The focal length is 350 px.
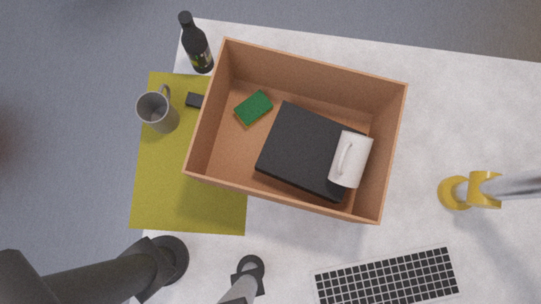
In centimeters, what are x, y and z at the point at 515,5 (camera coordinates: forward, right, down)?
(177.1, 125.3, -74.8)

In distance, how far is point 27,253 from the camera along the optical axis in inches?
59.27

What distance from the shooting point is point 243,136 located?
0.916m

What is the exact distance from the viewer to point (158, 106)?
3.002 feet

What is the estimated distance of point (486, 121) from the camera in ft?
3.094

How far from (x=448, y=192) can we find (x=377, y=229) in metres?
0.198

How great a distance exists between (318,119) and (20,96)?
1.514 m

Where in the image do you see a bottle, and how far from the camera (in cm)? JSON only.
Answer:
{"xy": [195, 44], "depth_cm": 79.7}

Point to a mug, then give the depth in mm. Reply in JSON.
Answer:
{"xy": [156, 109], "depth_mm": 922}

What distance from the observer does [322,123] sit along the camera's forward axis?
84.9 centimetres

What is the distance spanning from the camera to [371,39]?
1720 mm

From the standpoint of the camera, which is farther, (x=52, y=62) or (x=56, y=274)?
(x=52, y=62)

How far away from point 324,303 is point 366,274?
0.409 feet

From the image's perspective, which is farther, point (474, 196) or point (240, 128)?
point (240, 128)

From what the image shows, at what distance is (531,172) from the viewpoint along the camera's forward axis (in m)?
0.614

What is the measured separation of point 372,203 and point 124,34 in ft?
4.920

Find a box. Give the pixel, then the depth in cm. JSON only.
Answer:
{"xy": [303, 151], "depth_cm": 83.6}

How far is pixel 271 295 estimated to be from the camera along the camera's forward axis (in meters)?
0.852

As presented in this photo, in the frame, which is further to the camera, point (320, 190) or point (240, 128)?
point (240, 128)

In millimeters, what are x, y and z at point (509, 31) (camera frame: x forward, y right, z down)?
(1745, 1201, -606)

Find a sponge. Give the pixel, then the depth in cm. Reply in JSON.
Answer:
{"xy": [253, 108], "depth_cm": 89.4}
